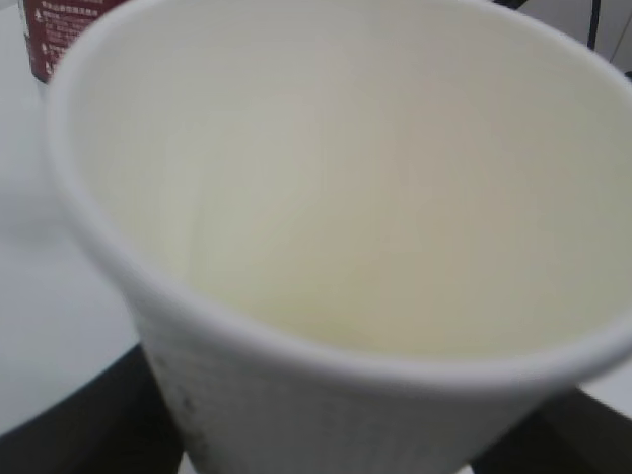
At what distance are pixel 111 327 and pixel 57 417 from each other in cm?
15.9

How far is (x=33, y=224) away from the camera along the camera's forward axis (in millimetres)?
267

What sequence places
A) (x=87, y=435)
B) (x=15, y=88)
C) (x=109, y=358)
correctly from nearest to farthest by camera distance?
1. (x=87, y=435)
2. (x=109, y=358)
3. (x=15, y=88)

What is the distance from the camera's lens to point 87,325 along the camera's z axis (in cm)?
22.1

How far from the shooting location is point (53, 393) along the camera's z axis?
19.5cm

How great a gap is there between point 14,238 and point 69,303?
0.197ft

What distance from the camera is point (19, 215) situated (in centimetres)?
27.2

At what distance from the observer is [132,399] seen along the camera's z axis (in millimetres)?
80

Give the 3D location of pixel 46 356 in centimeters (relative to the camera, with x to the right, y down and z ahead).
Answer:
(-11.0, 4.9, 20.8)

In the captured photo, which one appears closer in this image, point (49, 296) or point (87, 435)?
point (87, 435)

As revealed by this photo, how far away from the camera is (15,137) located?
1.084 ft

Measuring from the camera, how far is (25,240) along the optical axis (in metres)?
0.258

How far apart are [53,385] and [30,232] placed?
0.099m

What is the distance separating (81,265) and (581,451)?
23.5 centimetres

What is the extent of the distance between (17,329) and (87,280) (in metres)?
0.036

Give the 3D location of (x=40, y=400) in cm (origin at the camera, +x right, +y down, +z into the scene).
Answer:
(-10.4, 6.2, 19.3)

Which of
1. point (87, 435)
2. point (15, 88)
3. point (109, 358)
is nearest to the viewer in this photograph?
point (87, 435)

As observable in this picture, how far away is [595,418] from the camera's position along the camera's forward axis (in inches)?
2.93

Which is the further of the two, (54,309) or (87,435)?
(54,309)

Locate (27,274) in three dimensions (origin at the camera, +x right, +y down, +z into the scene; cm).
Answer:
(-13.8, 1.8, 24.1)

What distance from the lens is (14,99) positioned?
36.8cm
